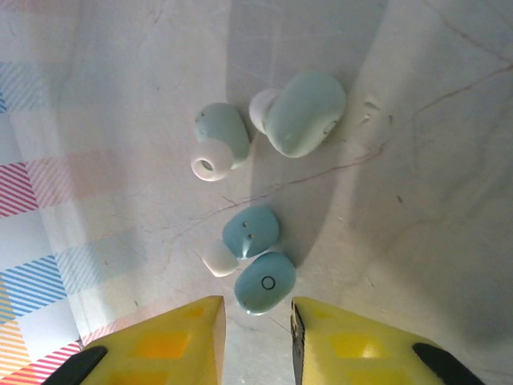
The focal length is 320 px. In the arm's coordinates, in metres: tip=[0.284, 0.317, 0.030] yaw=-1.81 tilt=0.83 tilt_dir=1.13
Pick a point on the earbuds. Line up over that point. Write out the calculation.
Earbuds: pixel (263, 281)
Where the gripper would land: (261, 310)
Error right in the image ≈ -0.002 m
Error up in the image ≈ 0.008 m
Image right, in the arm's axes = (cos(yaw), sin(yaw)) = (cos(-1.81), sin(-1.81)) = (-0.237, -0.972)
Image up, in the arm's axes = (-sin(yaw), cos(yaw)) = (0.972, -0.237)
Move = error right · image right + error up · image up = -0.002 · (-0.237, -0.972) + 0.008 · (0.972, -0.237) = (0.008, 0.000) m
Target = tip + move = (0.284, 0.317) + (0.008, 0.000) = (0.292, 0.317) m
Distance to move = √(0.008² + 0.000²) = 0.008 m
Lined up already (within 0.02 m)? 0.008 < 0.02, so yes
